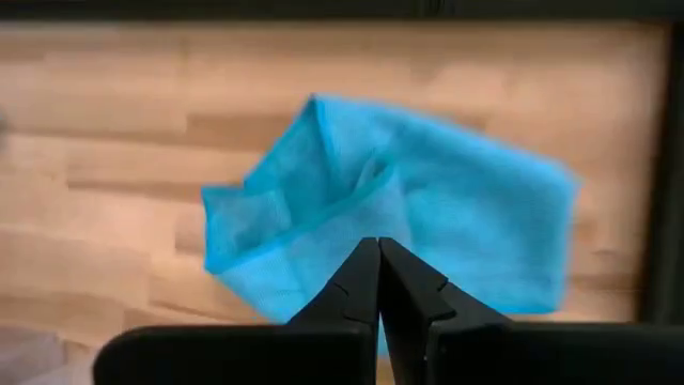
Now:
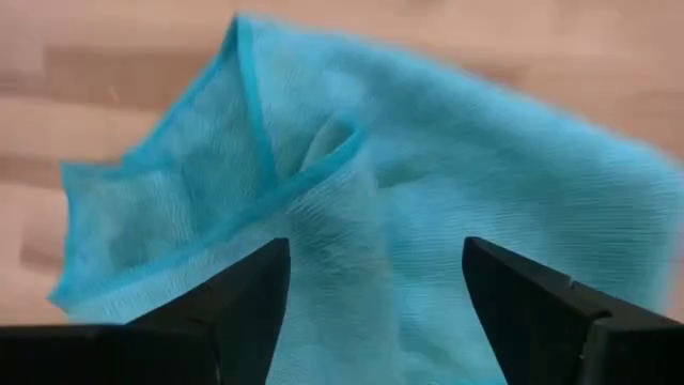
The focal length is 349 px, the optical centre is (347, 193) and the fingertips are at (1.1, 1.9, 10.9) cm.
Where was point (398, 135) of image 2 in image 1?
[412, 162]
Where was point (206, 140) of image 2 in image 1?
[295, 169]
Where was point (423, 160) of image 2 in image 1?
[427, 177]
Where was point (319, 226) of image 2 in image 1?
[369, 218]
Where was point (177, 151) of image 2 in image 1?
[278, 176]
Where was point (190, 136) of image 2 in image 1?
[285, 167]
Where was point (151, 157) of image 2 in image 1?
[260, 181]
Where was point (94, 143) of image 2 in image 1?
[222, 174]
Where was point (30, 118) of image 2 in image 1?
[179, 159]
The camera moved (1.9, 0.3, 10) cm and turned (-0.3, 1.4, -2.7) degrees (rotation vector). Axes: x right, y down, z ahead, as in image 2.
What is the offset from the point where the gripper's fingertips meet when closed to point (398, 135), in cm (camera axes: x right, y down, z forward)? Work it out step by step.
Same point in image 1: (412, 162)
Lens distortion: small
Without the rotation = (412, 162) rotated by (0.3, -1.4, 2.7) degrees = (405, 163)
Disparity in y = 163 − 135 = 28 px
Pixels from centre = 163 − 193 = -30 px
Depth = (focal length × move down − pixels from centre × move ahead) / disparity = (349 × 0.3 − (-30) × 10) / 28 = (104.7 − (-300)) / 28 = 404.7 / 28 = 14.5 cm
Right of the camera = (x − centre x) × depth / focal length = (398 − 347) × 14.5 / 349 = 2.1 cm
Down from the camera = (y − centre y) × depth / focal length = (135 − 193) × 14.5 / 349 = -2.4 cm
Offset = (right, down, depth) − fingertips = (2.1, -2.4, 14.5) − (1.1, 1.9, 10.9) = (1.0, -4.3, 3.6) cm
Would the fingertips close on that exact spot? no
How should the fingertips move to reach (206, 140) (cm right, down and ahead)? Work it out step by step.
Same point in image 1: (295, 169)
Lens distortion: small
Without the rotation = (295, 169) rotated by (0.3, -1.4, 2.7) degrees = (287, 164)
Disparity in x = 287 − 206 = 81 px
Pixels from centre = 287 − 347 = -60 px
Depth = (focal length × move right − pixels from centre × move ahead) / disparity = (349 × 1.9 − (-60) × 10) / 81 = (663.1 − (-600)) / 81 = 1263.1 / 81 = 15.6 cm
Right of the camera = (x − centre x) × depth / focal length = (206 − 347) × 15.6 / 349 = -6.3 cm
Down from the camera = (y − centre y) × depth / focal length = (140 − 193) × 15.6 / 349 = -2.4 cm
Offset = (right, down, depth) − fingertips = (-6.3, -2.4, 15.6) − (1.1, 1.9, 10.9) = (-7.4, -4.3, 4.7) cm
Would the fingertips close on that exact spot? no
